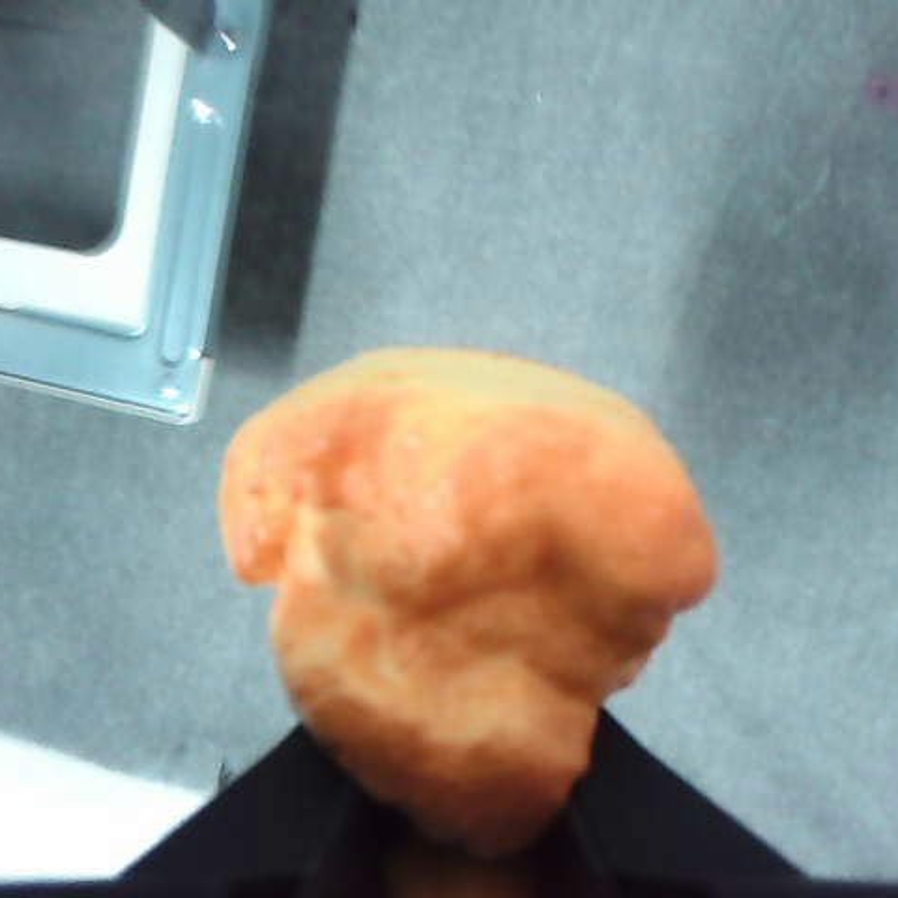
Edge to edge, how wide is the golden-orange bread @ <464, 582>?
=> 4.6 centimeters
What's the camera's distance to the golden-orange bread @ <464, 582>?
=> 7.3 centimeters
